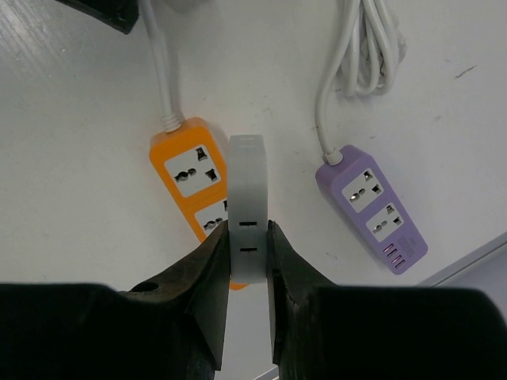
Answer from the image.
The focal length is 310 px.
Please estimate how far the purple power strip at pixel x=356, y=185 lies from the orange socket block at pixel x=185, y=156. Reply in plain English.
Going straight from the purple power strip at pixel x=356, y=185 to the orange socket block at pixel x=185, y=156 covers 0.155 m.
